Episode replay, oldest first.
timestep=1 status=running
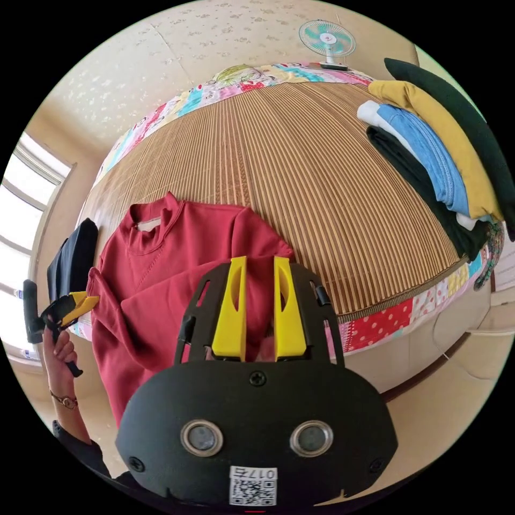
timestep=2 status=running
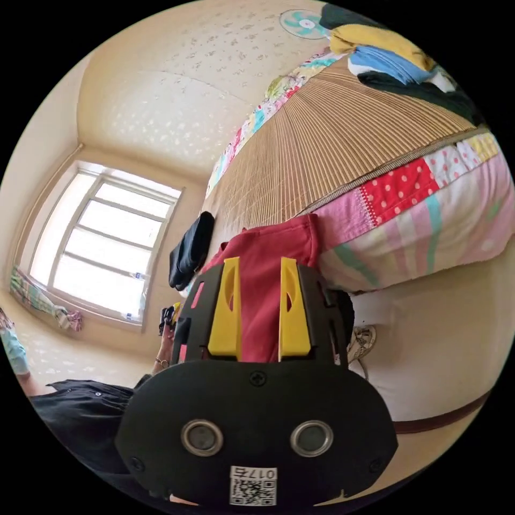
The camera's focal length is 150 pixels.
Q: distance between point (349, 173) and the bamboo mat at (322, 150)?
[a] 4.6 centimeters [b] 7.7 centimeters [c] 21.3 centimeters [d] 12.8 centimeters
d
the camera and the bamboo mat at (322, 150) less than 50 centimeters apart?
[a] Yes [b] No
a
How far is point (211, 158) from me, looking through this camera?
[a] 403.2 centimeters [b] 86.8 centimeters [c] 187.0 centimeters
c
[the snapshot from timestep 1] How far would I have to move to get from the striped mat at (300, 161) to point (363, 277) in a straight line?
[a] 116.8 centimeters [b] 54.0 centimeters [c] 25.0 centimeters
c
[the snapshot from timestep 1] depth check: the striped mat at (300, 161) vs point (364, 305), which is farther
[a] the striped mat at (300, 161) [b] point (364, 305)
a
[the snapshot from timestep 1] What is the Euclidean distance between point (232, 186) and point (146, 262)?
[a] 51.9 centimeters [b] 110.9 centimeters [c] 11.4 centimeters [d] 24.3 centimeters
d
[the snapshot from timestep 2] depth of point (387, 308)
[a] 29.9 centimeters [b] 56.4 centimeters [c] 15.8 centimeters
b
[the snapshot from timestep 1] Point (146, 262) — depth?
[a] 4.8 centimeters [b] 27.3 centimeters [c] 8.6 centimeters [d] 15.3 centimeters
b
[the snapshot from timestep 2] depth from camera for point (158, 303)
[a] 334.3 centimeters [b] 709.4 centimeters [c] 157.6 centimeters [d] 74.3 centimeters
c
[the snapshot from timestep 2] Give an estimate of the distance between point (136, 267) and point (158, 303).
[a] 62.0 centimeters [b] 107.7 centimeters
a
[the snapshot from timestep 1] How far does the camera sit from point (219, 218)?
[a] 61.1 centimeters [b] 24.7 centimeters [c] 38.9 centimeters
b
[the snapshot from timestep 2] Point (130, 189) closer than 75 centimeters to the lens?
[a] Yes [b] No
b
